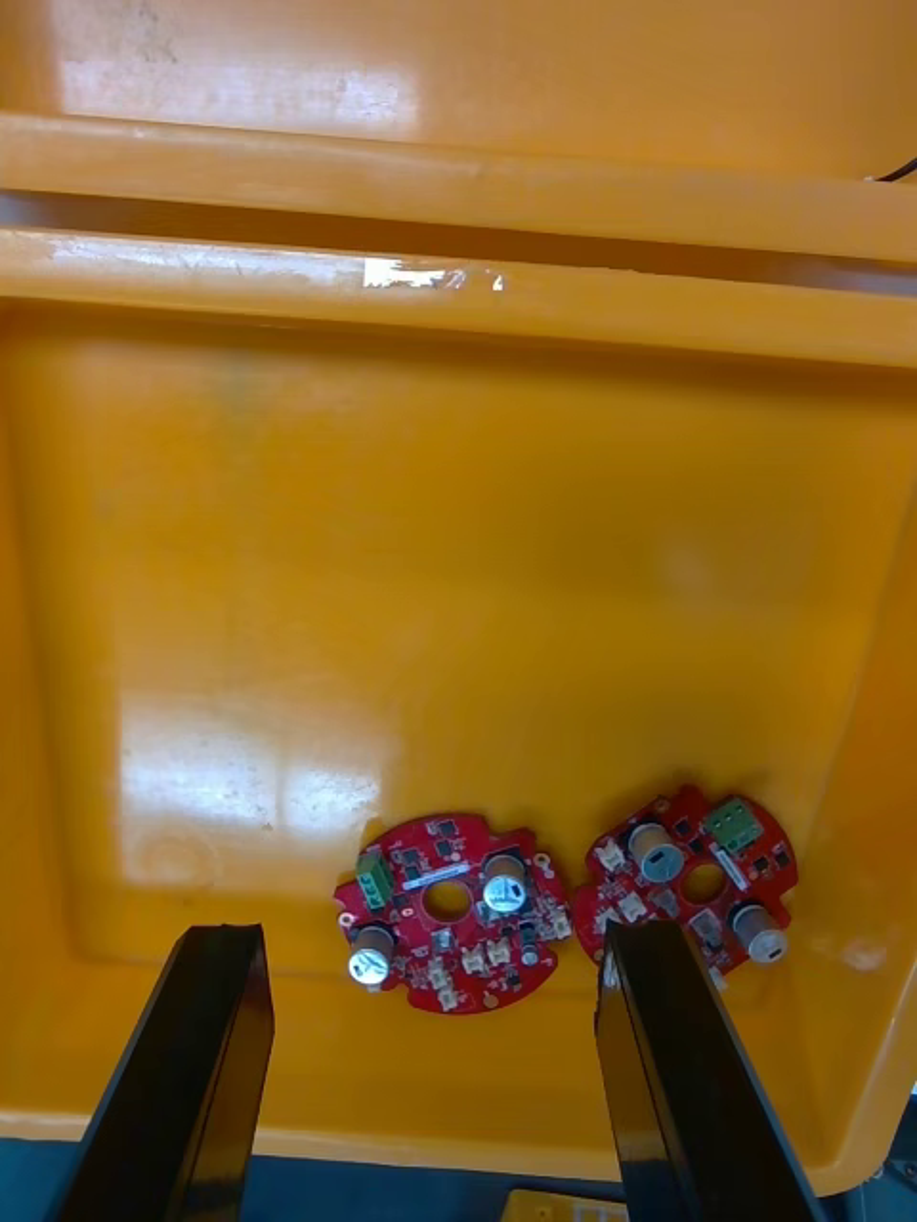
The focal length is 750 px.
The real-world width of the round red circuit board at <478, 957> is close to 7.7 cm.
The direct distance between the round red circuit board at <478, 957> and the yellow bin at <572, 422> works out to 21.2 cm.
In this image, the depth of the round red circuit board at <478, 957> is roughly 30.1 cm.
